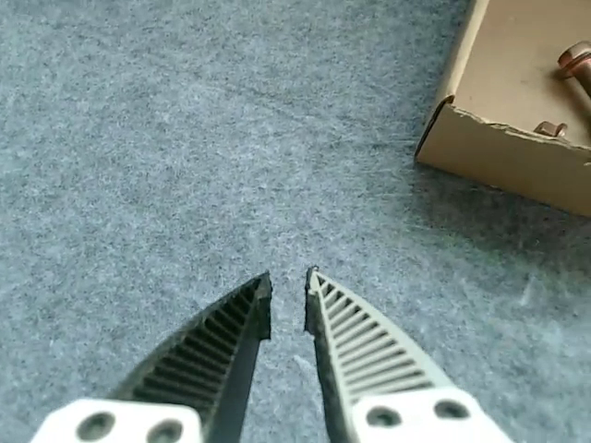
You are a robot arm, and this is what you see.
[request] How much distance separates the camera from the point at 40,139? [centimeters] Leave out the unit.
[reply] 22.5
[request] how far away is the point at 83,313 from the camera in this shot
[centimeters] Leave out the unit.
[reply] 19.2
[request] I need to know if the point at 311,185 is closer than 46 cm to the camera.
[reply] Yes
[request] Find which of the point at 166,61 and the point at 111,258 lies farther from the camera.
[reply] point at 166,61
